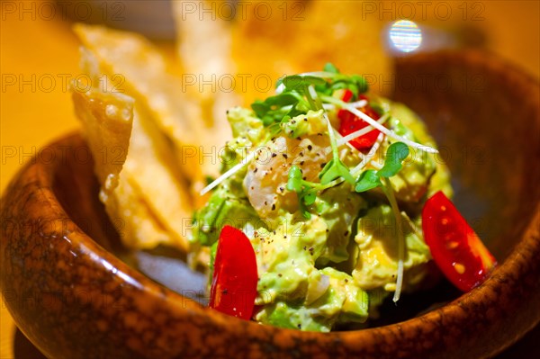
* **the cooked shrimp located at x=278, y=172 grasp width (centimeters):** 2.0
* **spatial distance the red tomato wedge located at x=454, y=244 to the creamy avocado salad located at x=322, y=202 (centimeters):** 4.4
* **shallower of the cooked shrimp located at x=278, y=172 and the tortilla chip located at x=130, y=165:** cooked shrimp
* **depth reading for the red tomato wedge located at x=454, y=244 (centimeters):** 27.3
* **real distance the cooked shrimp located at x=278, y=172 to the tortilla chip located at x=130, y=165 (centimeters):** 9.2
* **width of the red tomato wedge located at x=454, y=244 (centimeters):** 1.5
